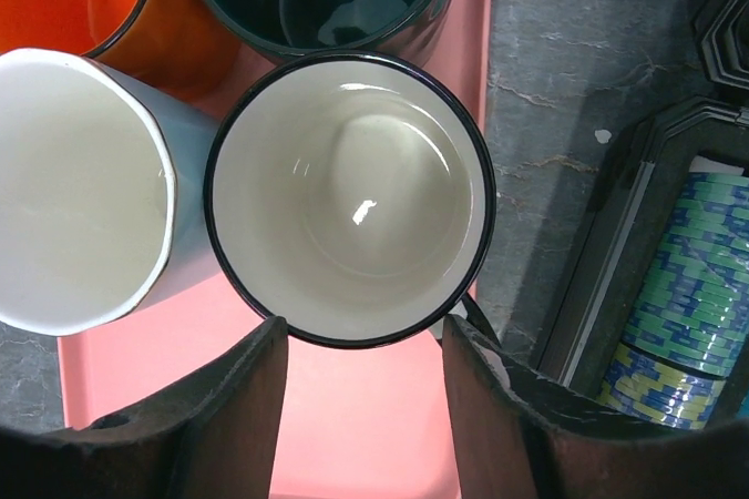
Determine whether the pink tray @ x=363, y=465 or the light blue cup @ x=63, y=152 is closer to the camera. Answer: light blue cup
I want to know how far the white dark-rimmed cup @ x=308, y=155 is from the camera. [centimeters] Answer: 18.6
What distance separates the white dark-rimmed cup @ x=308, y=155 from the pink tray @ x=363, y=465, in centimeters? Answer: 16.8
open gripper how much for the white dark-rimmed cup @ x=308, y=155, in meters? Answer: 0.087
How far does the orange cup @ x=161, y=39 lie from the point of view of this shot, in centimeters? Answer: 17.3
